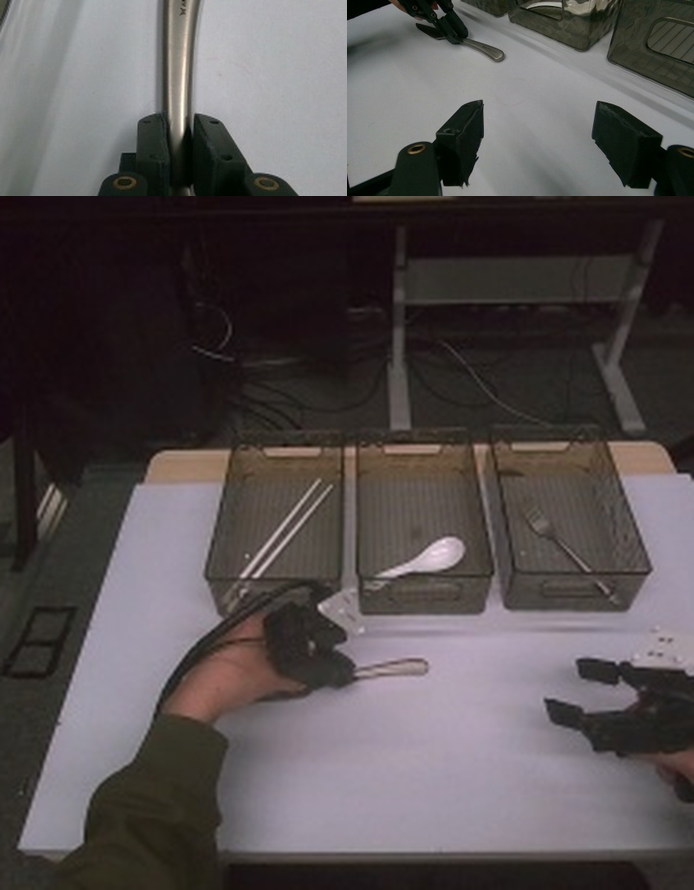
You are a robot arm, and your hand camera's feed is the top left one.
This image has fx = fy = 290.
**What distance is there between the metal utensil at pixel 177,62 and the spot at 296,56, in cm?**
About 5.4 cm

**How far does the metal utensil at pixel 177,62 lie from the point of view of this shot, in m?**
About 0.107 m

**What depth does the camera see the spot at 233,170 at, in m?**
About 0.071 m

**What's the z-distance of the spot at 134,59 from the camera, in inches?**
About 4.8 in

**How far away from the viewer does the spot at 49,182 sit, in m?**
About 0.106 m

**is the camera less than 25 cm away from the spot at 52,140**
Yep

